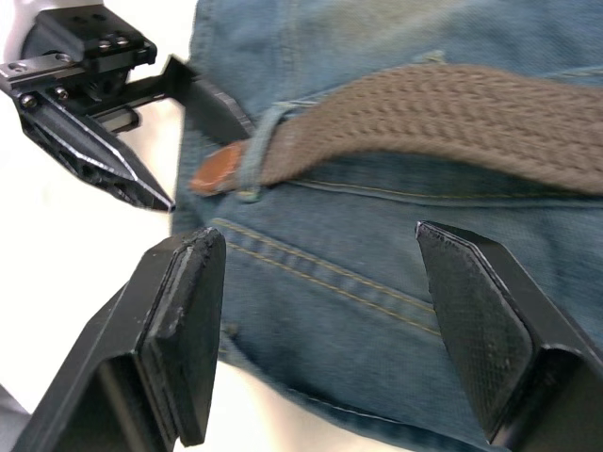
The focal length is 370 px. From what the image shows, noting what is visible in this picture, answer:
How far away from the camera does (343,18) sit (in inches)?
8.16

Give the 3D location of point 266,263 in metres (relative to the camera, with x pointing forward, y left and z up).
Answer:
(0.158, 0.015, -0.017)

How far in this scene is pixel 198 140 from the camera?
9.02 inches

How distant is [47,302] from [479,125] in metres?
0.312

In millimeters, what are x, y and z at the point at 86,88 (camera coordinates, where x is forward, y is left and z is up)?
(176, 104, 65)

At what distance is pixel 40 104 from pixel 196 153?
0.286 ft

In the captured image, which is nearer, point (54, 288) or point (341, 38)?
point (341, 38)

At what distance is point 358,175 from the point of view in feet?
0.507

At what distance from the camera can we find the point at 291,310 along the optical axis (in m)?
0.143

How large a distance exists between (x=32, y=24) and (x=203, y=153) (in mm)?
98

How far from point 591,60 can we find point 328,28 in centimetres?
13.2

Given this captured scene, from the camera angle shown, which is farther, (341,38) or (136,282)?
(341,38)

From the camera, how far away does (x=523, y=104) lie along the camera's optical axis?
10.7cm

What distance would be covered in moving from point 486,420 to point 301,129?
0.132 meters

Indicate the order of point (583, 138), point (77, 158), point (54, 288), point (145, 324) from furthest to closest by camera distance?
point (54, 288)
point (77, 158)
point (583, 138)
point (145, 324)

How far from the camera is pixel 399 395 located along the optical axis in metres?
0.117

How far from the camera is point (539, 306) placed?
0.199 feet

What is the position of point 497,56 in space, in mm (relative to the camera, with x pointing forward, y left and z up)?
(146, -79, 67)

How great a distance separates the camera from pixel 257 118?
0.209 metres

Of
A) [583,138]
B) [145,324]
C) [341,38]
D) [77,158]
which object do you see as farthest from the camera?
[341,38]

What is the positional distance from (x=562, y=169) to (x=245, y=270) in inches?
4.73

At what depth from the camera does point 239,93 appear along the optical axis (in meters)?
0.228

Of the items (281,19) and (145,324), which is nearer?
(145,324)
